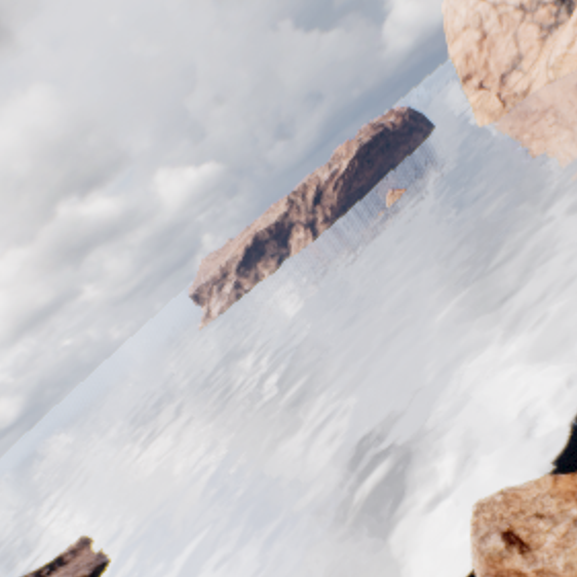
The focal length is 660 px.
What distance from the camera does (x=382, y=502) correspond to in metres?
51.9

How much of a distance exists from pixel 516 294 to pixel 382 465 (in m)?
23.4

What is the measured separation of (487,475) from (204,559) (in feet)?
121

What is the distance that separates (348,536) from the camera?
51310mm

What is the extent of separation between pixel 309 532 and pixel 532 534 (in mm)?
25967

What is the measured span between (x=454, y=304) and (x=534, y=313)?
56.2ft

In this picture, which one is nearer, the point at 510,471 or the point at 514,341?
the point at 510,471

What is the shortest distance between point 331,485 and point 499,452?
2032 centimetres

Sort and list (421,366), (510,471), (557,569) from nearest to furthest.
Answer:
(557,569)
(510,471)
(421,366)

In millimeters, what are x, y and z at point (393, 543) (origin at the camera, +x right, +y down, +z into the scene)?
(7811, 18955, 45936)

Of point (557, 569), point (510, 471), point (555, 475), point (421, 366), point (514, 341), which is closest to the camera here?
point (557, 569)

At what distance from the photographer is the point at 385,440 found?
60.9 meters

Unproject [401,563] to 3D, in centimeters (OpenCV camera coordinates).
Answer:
(796, 1937, 4322)

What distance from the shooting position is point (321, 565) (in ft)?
166

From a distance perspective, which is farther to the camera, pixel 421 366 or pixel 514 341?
pixel 421 366

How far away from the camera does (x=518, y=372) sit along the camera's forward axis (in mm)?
53334

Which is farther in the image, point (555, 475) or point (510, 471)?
point (510, 471)

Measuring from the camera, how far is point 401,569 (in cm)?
4266

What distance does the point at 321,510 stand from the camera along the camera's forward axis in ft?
192

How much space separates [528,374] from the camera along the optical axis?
5187cm

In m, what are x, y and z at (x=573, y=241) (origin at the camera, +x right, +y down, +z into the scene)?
(29.97, -4.67, 67.26)

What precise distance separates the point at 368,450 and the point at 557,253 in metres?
28.8

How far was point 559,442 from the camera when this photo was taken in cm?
4172
